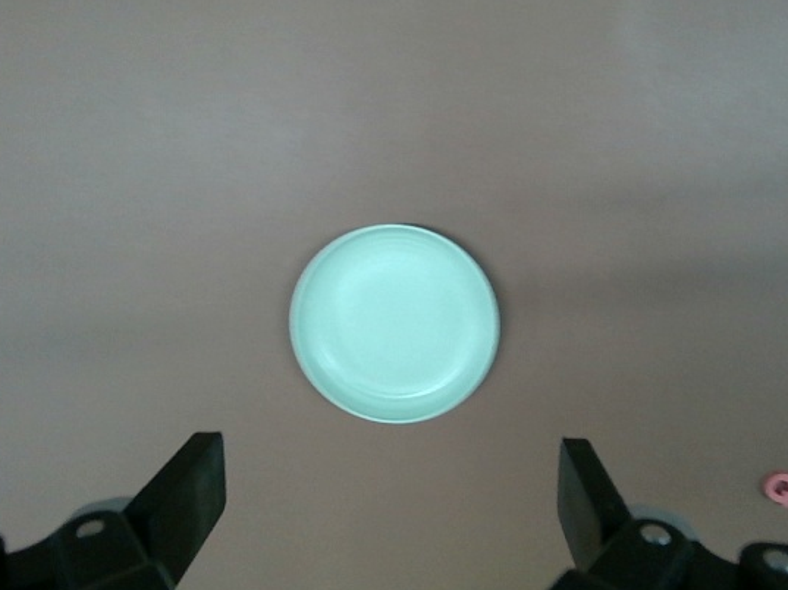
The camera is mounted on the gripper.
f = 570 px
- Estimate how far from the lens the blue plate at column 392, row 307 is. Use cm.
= 56.9
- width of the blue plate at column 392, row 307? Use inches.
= 7.9
